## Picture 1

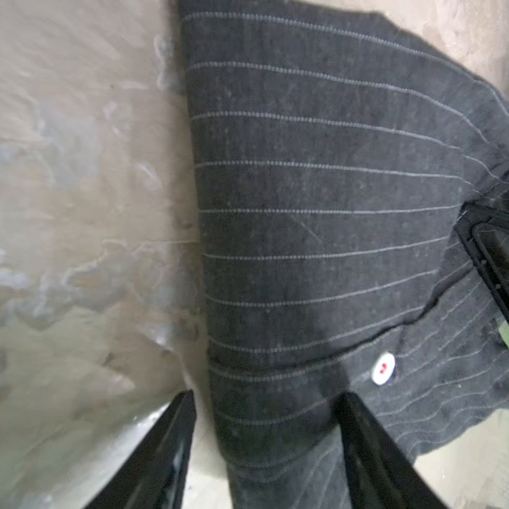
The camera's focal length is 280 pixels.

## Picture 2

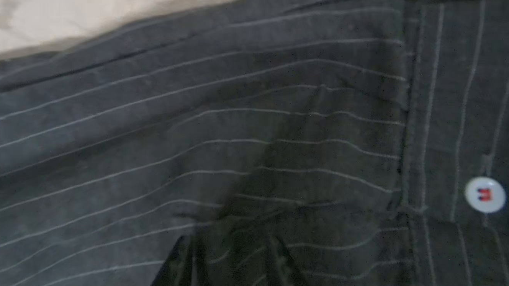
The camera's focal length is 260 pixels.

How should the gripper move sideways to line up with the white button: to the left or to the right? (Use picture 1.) right
